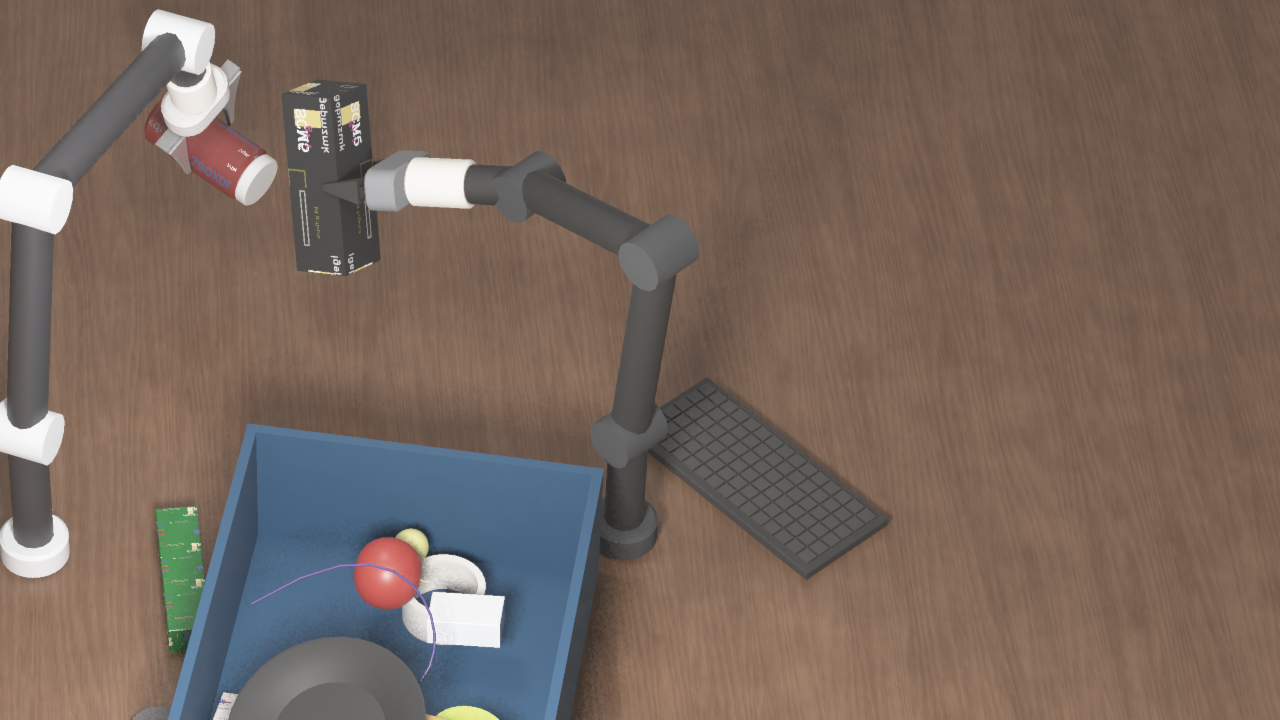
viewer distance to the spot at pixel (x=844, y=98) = 5.9 m
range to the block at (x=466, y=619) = 5.2 m
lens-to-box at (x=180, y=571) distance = 5.3 m
